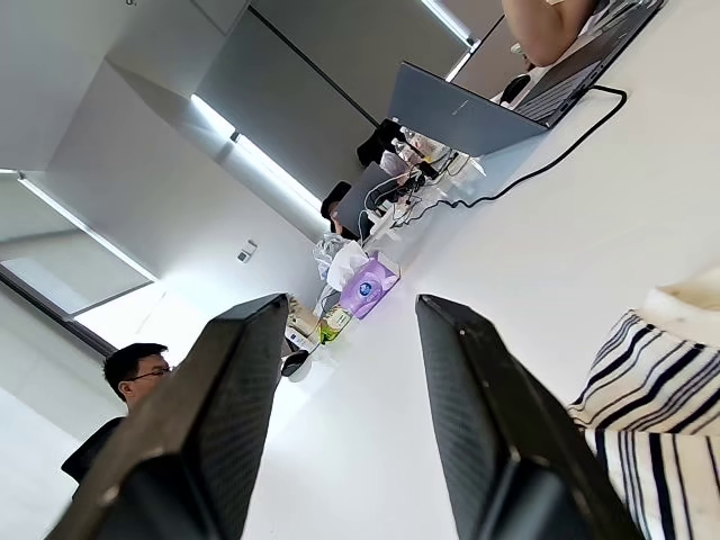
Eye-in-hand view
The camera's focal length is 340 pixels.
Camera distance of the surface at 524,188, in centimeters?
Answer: About 44.5 centimeters
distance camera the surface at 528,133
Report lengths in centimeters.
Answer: About 54.2 centimeters
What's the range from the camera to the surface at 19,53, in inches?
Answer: About 66.4 inches
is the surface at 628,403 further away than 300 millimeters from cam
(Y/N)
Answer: N
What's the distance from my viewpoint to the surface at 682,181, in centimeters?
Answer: About 22.7 centimeters
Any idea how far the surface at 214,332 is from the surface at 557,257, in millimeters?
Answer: About 294 millimeters
